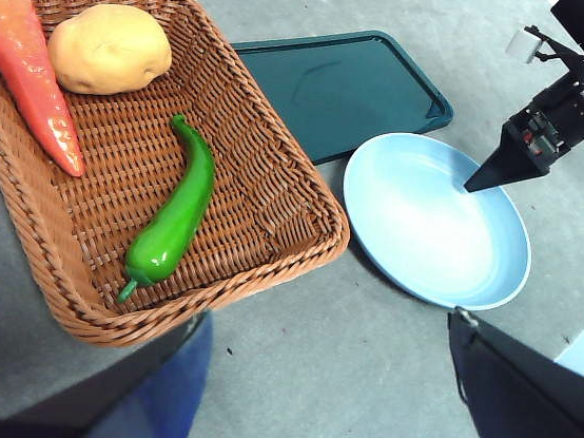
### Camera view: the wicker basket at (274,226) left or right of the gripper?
left

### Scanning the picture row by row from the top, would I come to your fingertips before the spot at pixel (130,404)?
yes

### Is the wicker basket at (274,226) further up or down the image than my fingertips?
up

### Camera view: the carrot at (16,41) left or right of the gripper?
left

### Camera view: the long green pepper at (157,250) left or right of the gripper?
left

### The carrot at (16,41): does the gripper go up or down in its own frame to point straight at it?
up

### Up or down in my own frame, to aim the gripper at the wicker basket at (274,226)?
down

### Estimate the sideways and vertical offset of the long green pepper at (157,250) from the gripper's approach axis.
11.1 cm to the left / 4.9 cm down

